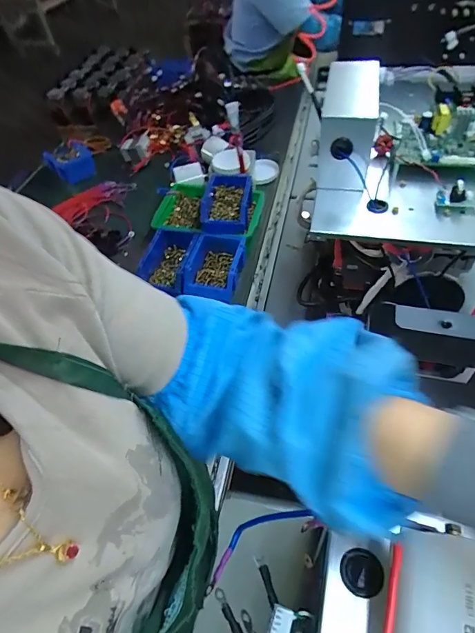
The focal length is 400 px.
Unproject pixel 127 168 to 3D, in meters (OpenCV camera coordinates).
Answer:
(-0.335, -0.450, 1.219)

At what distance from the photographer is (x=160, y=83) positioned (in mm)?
1563

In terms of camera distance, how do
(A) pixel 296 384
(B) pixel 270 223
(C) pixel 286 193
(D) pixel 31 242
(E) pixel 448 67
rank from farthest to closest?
1. (C) pixel 286 193
2. (B) pixel 270 223
3. (E) pixel 448 67
4. (A) pixel 296 384
5. (D) pixel 31 242

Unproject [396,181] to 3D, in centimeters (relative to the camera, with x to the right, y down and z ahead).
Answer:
(24.2, -20.7, 61.0)

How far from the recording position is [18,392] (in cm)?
18.6

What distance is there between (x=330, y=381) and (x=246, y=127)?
4.573ft

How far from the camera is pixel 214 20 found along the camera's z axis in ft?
7.34

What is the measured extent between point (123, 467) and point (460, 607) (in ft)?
0.64

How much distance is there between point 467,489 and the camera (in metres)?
0.17

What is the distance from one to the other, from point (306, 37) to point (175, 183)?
749mm

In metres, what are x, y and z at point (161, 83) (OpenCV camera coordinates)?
(-0.298, -0.909, 1.564)

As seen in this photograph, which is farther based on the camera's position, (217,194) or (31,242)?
(217,194)

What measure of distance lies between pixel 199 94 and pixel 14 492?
1427mm

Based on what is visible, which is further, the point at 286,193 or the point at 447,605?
the point at 286,193

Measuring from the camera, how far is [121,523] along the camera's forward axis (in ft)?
0.72

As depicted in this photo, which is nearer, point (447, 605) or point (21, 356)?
point (21, 356)

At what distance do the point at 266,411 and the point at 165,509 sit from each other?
0.09 meters

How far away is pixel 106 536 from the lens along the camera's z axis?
0.21 metres

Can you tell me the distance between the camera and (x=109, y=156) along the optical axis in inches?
48.22

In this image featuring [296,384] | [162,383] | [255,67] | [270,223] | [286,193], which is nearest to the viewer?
[296,384]

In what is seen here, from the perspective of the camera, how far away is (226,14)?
2.15 metres

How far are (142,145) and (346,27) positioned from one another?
2.087ft

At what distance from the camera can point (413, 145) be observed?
623 mm
